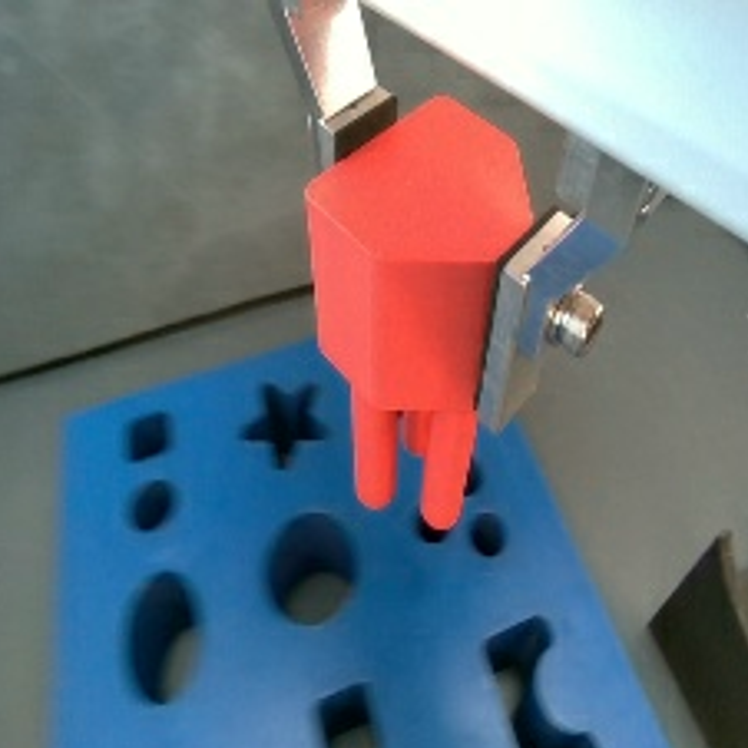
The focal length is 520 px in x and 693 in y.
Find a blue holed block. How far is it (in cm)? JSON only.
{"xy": [471, 683], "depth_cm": 21.2}
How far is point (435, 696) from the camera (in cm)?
20.9
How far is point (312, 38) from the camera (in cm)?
12.8
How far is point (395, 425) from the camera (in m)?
0.172
